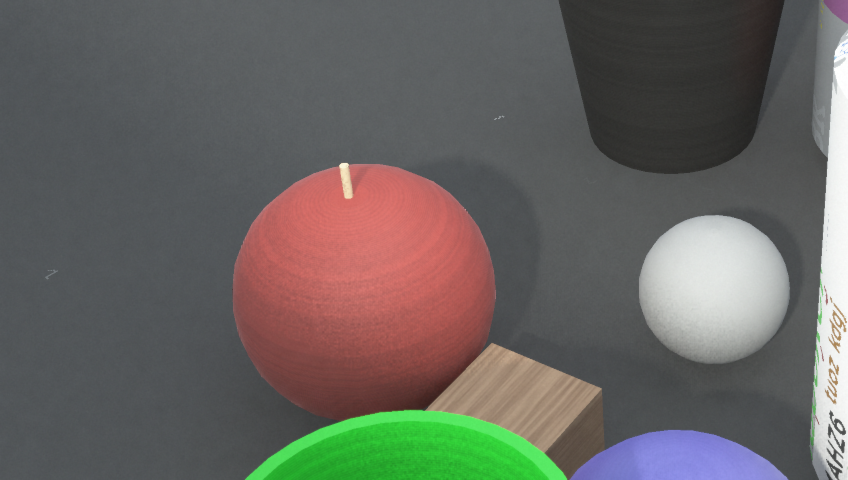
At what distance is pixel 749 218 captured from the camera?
53.2 centimetres

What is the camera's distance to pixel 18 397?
499 millimetres

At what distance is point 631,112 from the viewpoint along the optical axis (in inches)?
21.23

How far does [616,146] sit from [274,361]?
16.6 centimetres

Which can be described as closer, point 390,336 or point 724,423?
point 390,336

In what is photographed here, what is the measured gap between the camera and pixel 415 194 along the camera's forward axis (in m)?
0.450

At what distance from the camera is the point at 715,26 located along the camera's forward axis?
1.670 ft

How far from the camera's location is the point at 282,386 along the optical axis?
452mm

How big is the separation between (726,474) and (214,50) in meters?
0.349

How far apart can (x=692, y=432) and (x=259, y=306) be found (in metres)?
0.127

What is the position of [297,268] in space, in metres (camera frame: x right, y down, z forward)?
(-0.034, 0.008, 0.436)

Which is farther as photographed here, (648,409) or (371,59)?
(371,59)

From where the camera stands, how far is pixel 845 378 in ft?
1.310

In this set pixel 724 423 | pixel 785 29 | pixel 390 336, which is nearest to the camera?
pixel 390 336

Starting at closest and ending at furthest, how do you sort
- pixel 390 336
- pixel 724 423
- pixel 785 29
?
pixel 390 336, pixel 724 423, pixel 785 29

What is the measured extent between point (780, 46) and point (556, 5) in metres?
0.091

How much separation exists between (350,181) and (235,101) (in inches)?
7.29

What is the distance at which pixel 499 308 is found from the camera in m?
0.509

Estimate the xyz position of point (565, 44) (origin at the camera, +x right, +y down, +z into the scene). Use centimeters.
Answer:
(5.4, -7.4, 62.5)

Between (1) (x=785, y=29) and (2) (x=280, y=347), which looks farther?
(1) (x=785, y=29)

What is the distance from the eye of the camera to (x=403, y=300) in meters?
0.433

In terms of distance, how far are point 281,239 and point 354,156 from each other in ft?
0.467

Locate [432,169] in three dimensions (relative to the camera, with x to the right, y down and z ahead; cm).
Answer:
(0.3, -2.4, 57.0)
